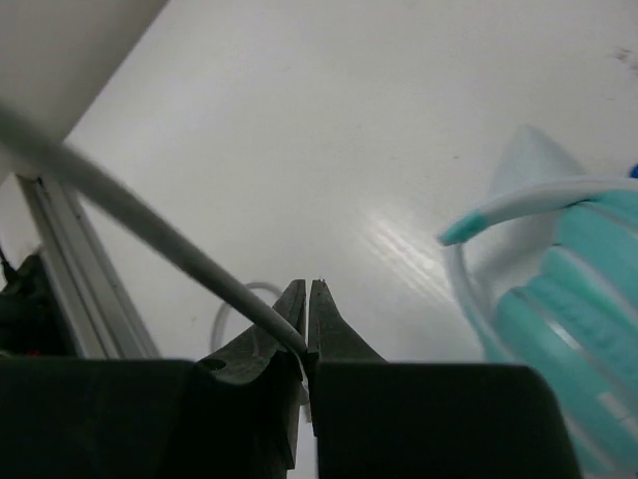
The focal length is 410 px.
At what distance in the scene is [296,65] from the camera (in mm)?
392

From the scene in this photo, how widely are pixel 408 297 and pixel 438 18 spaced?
229 mm

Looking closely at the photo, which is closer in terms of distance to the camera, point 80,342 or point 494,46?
point 494,46

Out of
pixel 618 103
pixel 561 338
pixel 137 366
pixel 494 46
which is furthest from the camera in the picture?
pixel 494 46

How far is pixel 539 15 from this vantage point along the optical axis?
0.28 meters

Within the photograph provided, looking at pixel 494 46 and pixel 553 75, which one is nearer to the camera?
pixel 553 75

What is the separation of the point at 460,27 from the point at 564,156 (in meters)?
0.17

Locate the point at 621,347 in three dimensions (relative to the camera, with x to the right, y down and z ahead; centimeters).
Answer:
(11.0, 3.9, 14.4)

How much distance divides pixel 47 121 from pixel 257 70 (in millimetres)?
391

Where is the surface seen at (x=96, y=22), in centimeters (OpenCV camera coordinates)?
(-31.6, -30.9, 57.5)

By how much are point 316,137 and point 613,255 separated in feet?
0.80

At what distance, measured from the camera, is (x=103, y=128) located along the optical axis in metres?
0.54

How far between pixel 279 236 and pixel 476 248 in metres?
0.15

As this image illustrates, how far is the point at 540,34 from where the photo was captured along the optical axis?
0.28 m

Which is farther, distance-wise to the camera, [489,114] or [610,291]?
[489,114]

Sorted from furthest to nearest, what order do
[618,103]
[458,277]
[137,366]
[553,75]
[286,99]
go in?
[286,99] > [553,75] > [618,103] > [458,277] > [137,366]

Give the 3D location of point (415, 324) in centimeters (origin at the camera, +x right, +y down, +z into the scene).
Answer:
(6.1, 5.4, 25.8)

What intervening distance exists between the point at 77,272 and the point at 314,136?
0.33 metres

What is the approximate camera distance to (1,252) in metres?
0.53

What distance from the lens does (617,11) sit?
10.12 inches

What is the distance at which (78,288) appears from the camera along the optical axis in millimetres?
460

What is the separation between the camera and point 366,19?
365 mm

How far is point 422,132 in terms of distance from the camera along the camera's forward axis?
0.984ft
